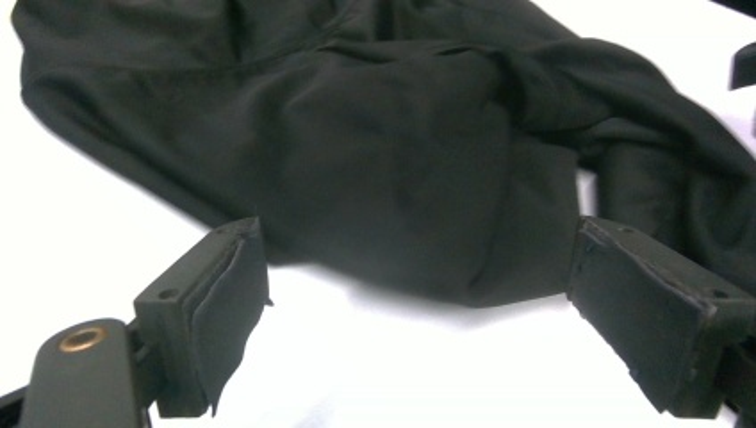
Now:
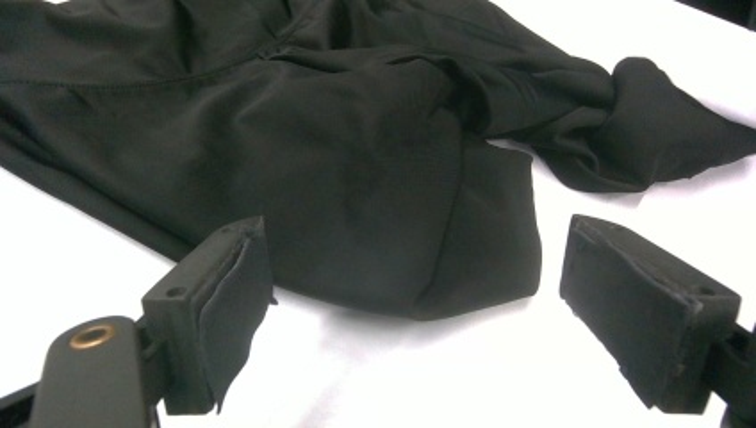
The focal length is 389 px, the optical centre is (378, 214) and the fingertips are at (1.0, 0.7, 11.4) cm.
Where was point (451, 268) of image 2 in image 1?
[502, 257]
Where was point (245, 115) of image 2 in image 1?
[295, 103]
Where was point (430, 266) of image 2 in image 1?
[482, 254]
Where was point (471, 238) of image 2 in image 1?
[521, 229]
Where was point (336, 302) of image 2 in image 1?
[383, 285]
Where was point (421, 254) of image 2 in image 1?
[473, 242]
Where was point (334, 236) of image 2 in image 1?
[385, 221]
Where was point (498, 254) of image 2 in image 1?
[546, 246]
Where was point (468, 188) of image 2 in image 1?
[517, 180]
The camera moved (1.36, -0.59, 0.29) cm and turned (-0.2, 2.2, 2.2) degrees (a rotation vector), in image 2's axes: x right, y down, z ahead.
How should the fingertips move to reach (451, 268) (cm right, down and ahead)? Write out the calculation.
In image 1: (502, 257)
Lens distortion: small
Without the rotation = (502, 257) rotated by (0.2, -2.2, -2.2) degrees = (487, 251)
Parallax in x = 487 − 451 = 36 px
Pixels from centre = 487 − 378 = 109 px
Depth = (focal length × move right − pixels from centre × move ahead) / parallax = (389 × 1.36 − 109 × 0.29) / 36 = (529.04 − 31.61) / 36 = 497.43 / 36 = 13.8 cm
Right of the camera = (x − centre x) × depth / focal length = (451 − 378) × 13.8 / 389 = 2.6 cm
Down from the camera = (y − centre y) × depth / focal length = (268 − 214) × 13.8 / 389 = 1.9 cm
From the fingertips = (right, down, depth) − fingertips = (2.6, 1.9, 13.8) − (1.0, 0.7, 11.4) = (1.6, 1.2, 2.4) cm
Would the fingertips close on that exact spot? no
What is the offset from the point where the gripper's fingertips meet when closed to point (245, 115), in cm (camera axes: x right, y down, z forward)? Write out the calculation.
In image 1: (295, 103)
Lens distortion: small
Without the rotation = (295, 103) rotated by (0.2, -2.2, -2.2) degrees = (275, 104)
Parallax in x = 275 − 245 = 30 px
Pixels from centre = 275 − 378 = -103 px
Depth = (focal length × move right − pixels from centre × move ahead) / parallax = (389 × 1.36 − (-103) × 0.29) / 30 = (529.04 − (-29.87)) / 30 = 558.91 / 30 = 18.6 cm
Right of the camera = (x − centre x) × depth / focal length = (245 − 378) × 18.6 / 389 = -6.4 cm
Down from the camera = (y − centre y) × depth / focal length = (115 − 214) × 18.6 / 389 = -4.7 cm
From the fingertips = (right, down, depth) − fingertips = (-6.4, -4.7, 18.6) − (1.0, 0.7, 11.4) = (-7.4, -5.4, 7.2) cm
Would the fingertips close on that exact spot? no
